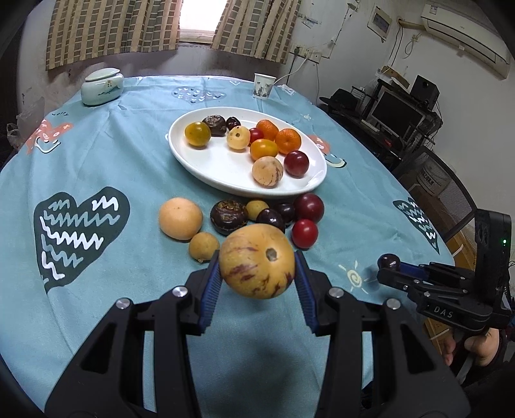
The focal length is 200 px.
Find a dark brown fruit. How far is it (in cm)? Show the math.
Position in the image: (229, 216)
Edge pixels: (212, 224), (245, 206)
Size in pixels = √((245 − 212)² + (224 − 206)²) = 38 px
Physical size ≈ 4.1 cm
Depth = focal length × physical size / size in pixels = 200 × 4.1 / 38 = 21.6 cm
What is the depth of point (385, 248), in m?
0.247
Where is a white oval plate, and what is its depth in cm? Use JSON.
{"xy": [225, 173], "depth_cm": 26.4}
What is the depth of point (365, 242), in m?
0.248
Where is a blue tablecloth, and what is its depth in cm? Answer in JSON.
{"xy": [96, 160], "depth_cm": 22.0}
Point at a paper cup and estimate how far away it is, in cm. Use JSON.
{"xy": [264, 85], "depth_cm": 54.8}
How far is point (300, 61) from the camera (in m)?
1.081
